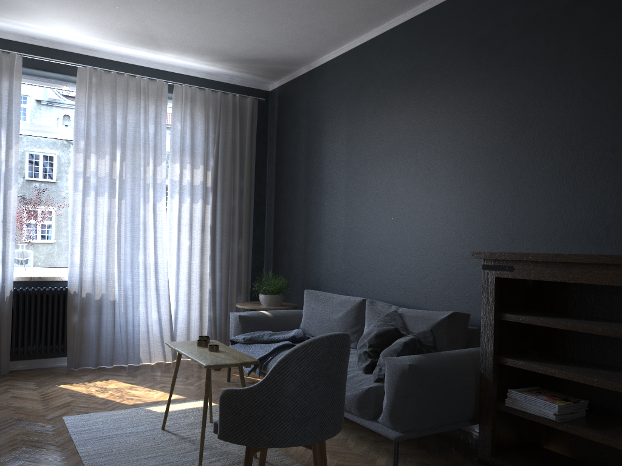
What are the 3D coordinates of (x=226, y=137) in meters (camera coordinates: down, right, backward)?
(-1.10, -0.89, -5.68)

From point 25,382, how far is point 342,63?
385cm

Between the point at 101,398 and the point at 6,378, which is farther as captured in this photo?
the point at 6,378

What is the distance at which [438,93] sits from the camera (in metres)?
3.84

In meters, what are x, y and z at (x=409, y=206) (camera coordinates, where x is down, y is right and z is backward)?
(-0.26, 0.75, -4.07)

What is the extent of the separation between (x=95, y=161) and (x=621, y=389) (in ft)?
14.8

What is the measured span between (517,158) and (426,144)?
0.81 meters

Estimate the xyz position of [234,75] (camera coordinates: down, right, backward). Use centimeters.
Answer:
(-179, -83, -579)

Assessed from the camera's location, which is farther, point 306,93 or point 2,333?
point 306,93

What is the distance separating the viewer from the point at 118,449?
3018mm

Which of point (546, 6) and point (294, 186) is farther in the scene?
point (294, 186)

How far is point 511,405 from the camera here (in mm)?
2782

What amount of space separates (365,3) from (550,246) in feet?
7.39

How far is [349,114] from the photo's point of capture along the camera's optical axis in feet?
15.7

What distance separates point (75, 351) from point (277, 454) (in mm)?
2726

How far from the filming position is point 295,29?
4522mm

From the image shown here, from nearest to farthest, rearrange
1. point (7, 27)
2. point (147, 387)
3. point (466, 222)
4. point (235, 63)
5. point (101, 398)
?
1. point (466, 222)
2. point (101, 398)
3. point (147, 387)
4. point (7, 27)
5. point (235, 63)

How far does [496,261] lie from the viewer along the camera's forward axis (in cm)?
285

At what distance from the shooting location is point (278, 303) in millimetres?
5059

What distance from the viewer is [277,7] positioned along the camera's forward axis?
13.5ft

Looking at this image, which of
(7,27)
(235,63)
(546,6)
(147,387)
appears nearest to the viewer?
(546,6)

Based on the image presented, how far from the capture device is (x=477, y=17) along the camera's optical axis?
3558 mm

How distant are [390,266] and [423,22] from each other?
1.85m
